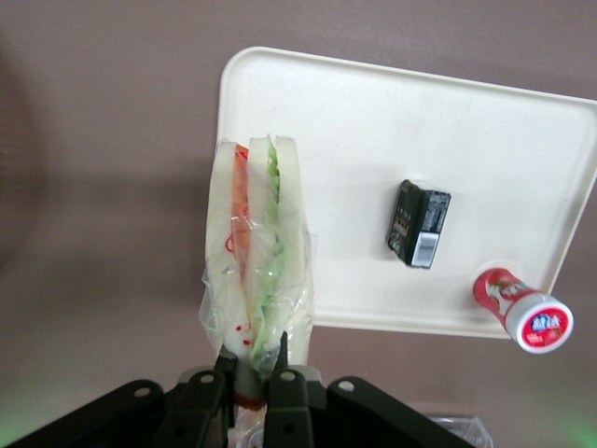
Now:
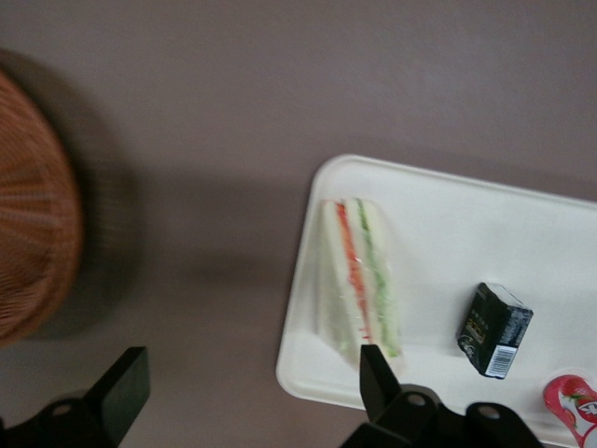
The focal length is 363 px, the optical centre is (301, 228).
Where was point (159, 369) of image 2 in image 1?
[84, 305]
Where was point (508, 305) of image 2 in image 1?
[426, 190]
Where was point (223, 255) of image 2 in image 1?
[136, 171]
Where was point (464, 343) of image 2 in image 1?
[392, 242]
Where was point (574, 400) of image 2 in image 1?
[498, 287]
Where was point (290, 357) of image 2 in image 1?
hidden
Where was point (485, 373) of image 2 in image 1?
[411, 264]
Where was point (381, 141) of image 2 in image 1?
[288, 31]
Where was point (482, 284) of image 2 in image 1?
[406, 180]
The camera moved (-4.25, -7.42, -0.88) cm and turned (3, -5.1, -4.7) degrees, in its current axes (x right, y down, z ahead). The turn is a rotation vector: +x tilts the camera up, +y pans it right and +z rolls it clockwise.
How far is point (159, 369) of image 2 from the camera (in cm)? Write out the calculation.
Same point in image 1: (84, 305)
Lens distortion: small
With the camera's turn undone = (84, 305) rotated by (-3, 5.1, 4.7) degrees = (118, 305)
Shift in y = 305 - 369 = -64 px
Pixels from centre = 305 - 228 = 77 px
Depth = (focal length × move down - pixels from centre × move ahead) / shift = (363 × (-7.42) - 77 × (-0.88)) / (-64) = (-2693.46 - (-67.76)) / (-64) = -2625.7 / (-64) = 41.0 cm
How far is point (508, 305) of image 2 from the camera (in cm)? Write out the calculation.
Same point in image 1: (426, 190)
Lens distortion: small
With the camera's turn undone = (426, 190) rotated by (-3, 5.1, 4.7) degrees = (465, 220)
Shift in y = 220 - 305 = -85 px
Pixels from centre = 220 - 228 = -8 px
Depth = (focal length × move down - pixels from centre × move ahead) / shift = (363 × (-7.42) - (-8) × (-0.88)) / (-85) = (-2693.46 - 7.04) / (-85) = -2700.5 / (-85) = 31.8 cm
